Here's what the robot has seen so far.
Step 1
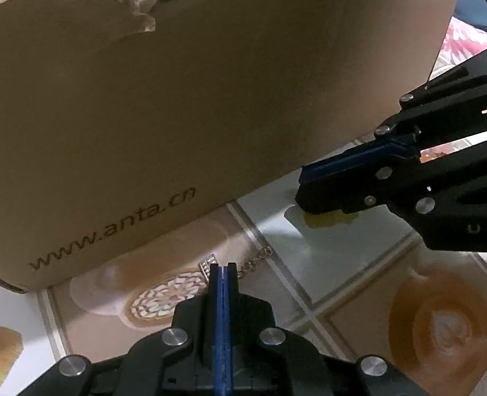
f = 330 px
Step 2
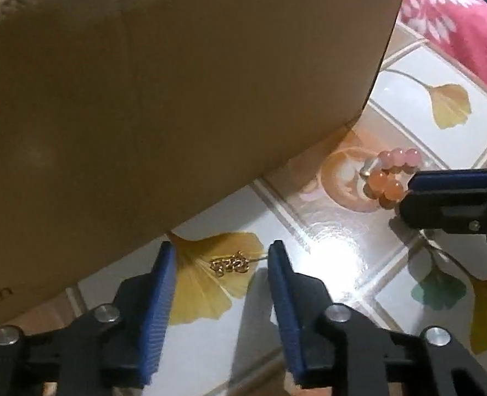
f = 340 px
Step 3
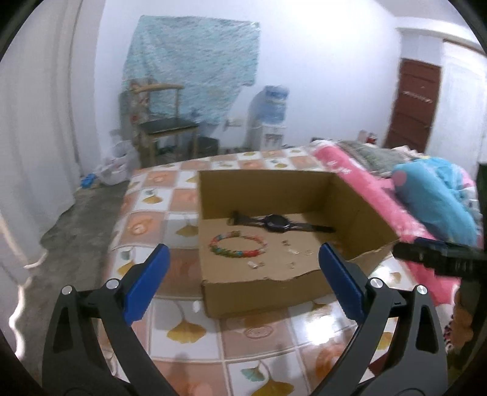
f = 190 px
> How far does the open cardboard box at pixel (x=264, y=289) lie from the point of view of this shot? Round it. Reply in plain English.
About 17 cm.
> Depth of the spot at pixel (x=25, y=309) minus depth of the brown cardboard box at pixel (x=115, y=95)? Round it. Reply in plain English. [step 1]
By about 3 cm.
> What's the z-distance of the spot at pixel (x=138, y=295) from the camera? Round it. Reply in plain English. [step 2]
It's roughly 9 cm from the lens.
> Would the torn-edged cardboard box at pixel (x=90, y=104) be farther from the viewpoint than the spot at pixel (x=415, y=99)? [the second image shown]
nope
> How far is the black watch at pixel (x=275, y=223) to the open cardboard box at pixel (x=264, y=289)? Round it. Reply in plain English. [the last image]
Close to 21 cm.
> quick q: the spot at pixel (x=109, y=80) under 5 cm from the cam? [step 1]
nope
